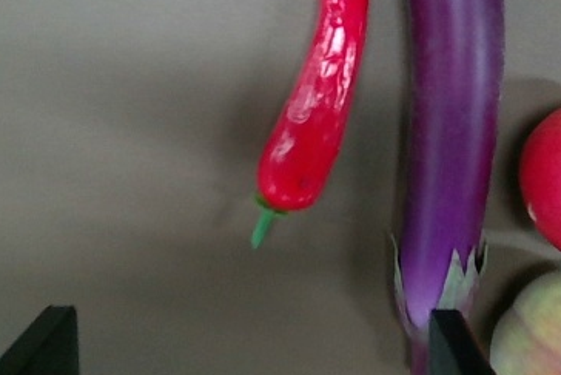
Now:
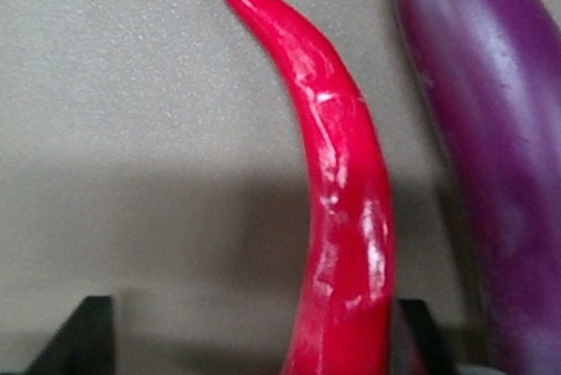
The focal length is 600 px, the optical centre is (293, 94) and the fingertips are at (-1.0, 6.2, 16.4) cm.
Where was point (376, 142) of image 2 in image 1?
out of view
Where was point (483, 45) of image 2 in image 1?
out of view
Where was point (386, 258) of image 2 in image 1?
[357, 46]
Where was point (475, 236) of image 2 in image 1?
[413, 41]
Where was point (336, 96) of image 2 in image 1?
out of view
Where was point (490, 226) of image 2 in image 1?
[422, 33]
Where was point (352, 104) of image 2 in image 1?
out of view
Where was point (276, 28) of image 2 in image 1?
out of view
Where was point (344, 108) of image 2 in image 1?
out of view
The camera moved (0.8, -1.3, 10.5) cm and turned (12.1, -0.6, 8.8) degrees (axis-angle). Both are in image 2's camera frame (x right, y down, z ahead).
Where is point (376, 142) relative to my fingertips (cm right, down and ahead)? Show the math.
In image 1: out of view, so can't triangulate
Estimated depth: about 16.5 cm
Right of the camera = (x - centre x) * depth / focal length = (376 - 293) * 16.5 / 600 = 2.3 cm
Down from the camera = (y - centre y) * depth / focal length = (142 - 94) * 16.5 / 600 = 1.3 cm
From the fingertips = (right, down, depth) - fingertips = (2.3, 1.3, 16.5) - (-1.0, 6.2, 16.4) = (3.3, -4.9, 0.1) cm
Is that point where the fingertips would close? no
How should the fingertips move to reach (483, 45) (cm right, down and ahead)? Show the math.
In image 1: out of view, so can't triangulate
Estimated depth: about 14.5 cm
Right of the camera = (x - centre x) * depth / focal length = (483 - 293) * 14.5 / 600 = 4.6 cm
Down from the camera = (y - centre y) * depth / focal length = (45 - 94) * 14.5 / 600 = -1.2 cm
From the fingertips = (right, down, depth) - fingertips = (4.6, -1.2, 14.5) - (-1.0, 6.2, 16.4) = (5.6, -7.4, -1.9) cm
Is that point where the fingertips would close? no
